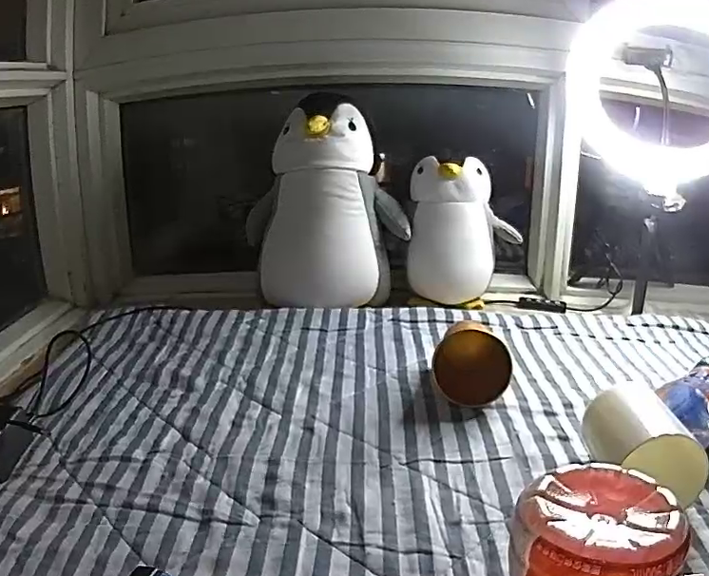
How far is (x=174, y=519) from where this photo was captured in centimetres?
38.2

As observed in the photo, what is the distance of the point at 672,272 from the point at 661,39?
0.40 metres

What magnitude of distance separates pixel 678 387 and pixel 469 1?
23.16 inches

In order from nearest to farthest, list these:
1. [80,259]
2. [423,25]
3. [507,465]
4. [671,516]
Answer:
1. [671,516]
2. [507,465]
3. [423,25]
4. [80,259]

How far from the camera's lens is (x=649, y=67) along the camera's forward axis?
70.4cm

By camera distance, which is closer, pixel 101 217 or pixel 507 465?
pixel 507 465

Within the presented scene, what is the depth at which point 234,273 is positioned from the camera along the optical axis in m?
0.95

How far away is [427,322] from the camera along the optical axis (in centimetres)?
72.3

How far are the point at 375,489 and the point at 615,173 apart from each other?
644 millimetres

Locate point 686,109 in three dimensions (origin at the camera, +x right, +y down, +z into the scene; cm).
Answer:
(47.6, -28.8, 74.4)

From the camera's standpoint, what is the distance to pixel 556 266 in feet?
2.81

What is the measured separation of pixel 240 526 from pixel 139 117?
0.73m

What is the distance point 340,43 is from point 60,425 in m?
0.59

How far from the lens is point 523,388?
56.2 centimetres

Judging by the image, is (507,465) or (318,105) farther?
(318,105)

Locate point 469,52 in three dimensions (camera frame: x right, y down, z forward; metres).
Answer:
(0.148, -0.333, 0.761)

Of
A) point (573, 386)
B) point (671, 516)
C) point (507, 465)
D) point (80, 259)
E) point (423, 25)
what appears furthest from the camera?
point (80, 259)

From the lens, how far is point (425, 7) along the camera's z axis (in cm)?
75.0

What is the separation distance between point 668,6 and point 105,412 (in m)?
0.77

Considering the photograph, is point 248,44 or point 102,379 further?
point 248,44

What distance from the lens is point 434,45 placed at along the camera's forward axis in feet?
2.50

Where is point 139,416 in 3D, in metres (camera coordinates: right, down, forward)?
(-0.209, 0.116, 0.527)

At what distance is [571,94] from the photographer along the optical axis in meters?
0.71
